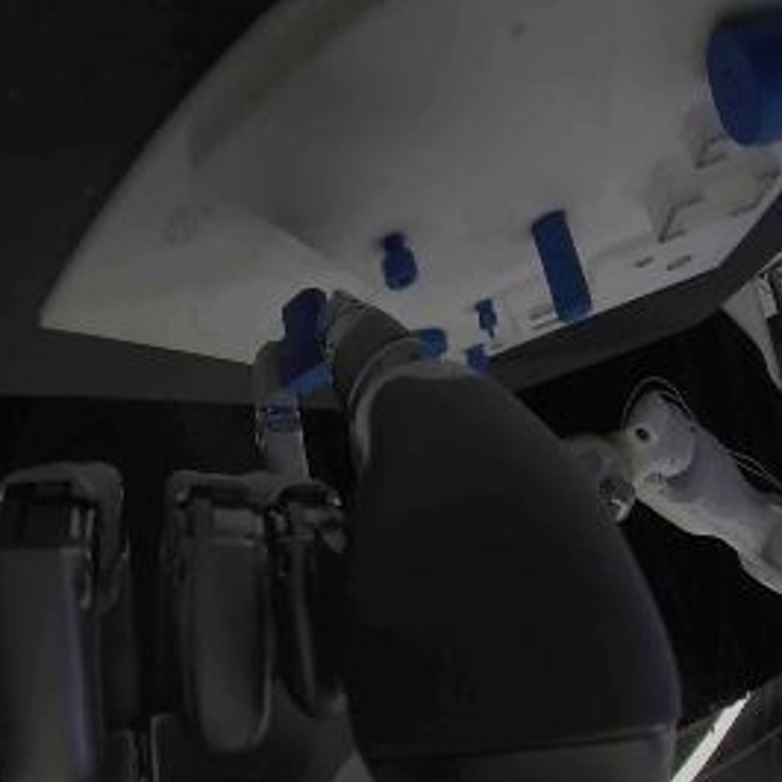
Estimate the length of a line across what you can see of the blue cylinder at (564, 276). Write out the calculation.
Real size ≈ 3.7 cm
Endpoints: (548, 217), (577, 318)
Apparent size = √((577 - 548)² + (318 - 217)²) = 105 px
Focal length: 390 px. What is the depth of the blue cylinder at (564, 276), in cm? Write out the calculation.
Distance = focal length × real size / apparent size = 390 × 3.7 / 105 = 13.7 cm
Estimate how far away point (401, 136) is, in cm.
9.5
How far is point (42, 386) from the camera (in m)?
0.20
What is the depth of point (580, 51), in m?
0.07
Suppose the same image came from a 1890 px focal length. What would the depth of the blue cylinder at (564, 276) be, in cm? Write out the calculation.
Distance = focal length × real size / apparent size = 1890 × 3.7 / 105 = 66.6 cm
